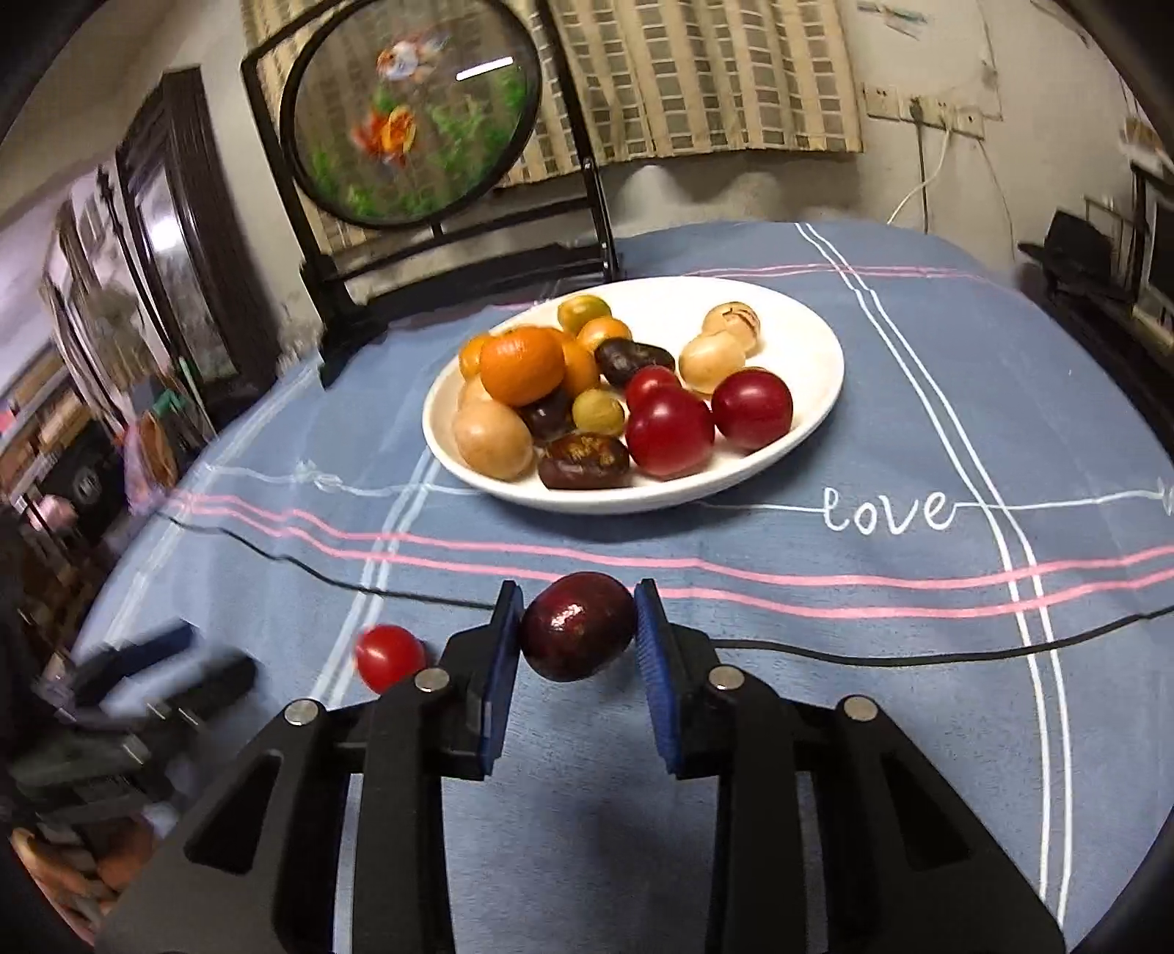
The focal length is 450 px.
the dark plum near <577, 626> span across: 31 mm.
closer to camera (the plate near <799, 353> vs the dark plum near <577, 626>): The dark plum.
